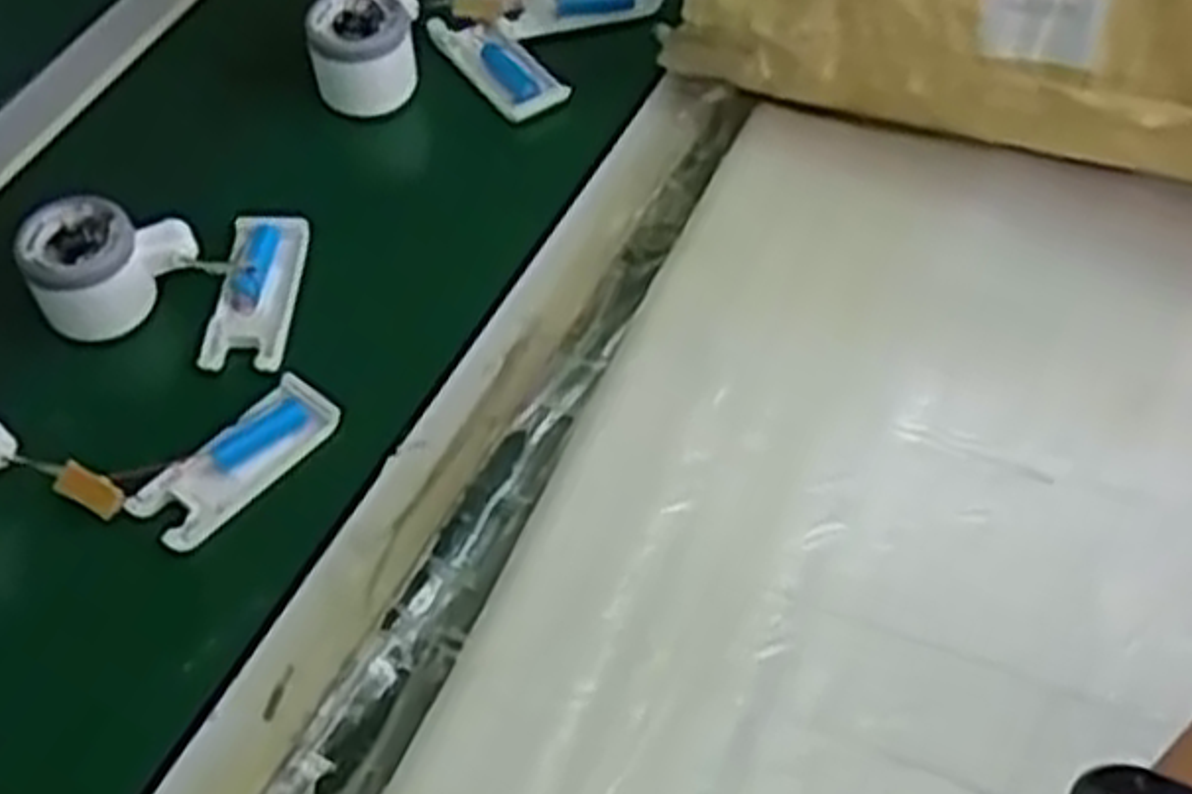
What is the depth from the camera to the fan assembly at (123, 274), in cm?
72.3
